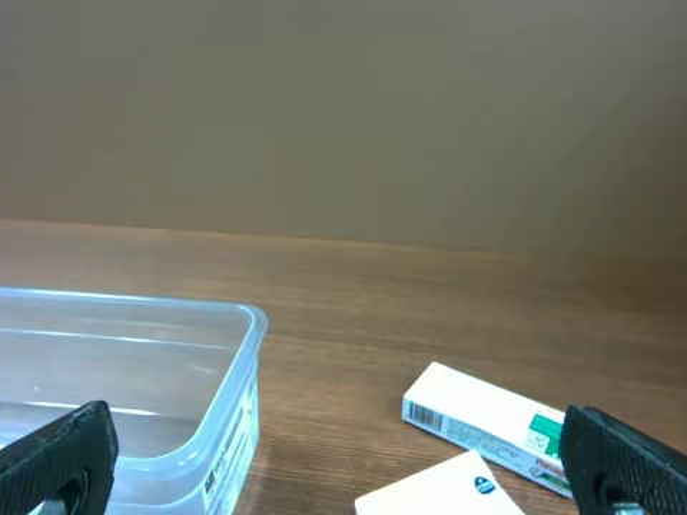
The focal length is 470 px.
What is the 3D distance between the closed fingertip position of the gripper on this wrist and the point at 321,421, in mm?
266

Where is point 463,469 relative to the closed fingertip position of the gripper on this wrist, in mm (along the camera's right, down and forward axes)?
(65, 84, 162)

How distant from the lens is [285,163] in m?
0.612

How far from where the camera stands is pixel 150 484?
0.193 metres

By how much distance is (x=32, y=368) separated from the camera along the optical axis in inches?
13.38

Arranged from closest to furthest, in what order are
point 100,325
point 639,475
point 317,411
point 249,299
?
point 639,475 → point 100,325 → point 317,411 → point 249,299

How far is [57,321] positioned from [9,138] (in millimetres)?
495

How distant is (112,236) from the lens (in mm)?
661

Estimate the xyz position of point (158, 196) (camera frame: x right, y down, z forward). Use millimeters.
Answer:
(-263, -87, 663)

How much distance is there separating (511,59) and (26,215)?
0.722 metres

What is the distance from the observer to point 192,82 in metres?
0.583

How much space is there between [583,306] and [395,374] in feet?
0.777

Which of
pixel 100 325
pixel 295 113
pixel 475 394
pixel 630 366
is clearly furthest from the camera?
pixel 295 113

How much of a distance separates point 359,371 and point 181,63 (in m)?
0.438

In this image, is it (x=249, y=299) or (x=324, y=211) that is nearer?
(x=249, y=299)

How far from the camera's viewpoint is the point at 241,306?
0.291 metres

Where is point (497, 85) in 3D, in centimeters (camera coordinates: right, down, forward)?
(17.8, -19.9, 53.0)

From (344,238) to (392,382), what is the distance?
0.296 meters

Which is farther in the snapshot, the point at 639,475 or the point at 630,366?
the point at 630,366

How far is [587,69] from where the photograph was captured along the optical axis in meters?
0.509

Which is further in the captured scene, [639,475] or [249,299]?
[249,299]

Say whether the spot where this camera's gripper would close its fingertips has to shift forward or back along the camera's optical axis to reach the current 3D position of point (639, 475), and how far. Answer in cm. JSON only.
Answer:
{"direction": "back", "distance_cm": 2.3}

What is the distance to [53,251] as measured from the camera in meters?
0.618

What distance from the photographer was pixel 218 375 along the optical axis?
320 mm

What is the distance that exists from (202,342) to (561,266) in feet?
1.485

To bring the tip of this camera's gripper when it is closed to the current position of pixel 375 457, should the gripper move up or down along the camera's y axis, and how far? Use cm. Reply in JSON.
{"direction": "down", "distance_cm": 10.1}

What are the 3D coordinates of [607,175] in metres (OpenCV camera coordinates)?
(0.322, -0.100, 0.556)
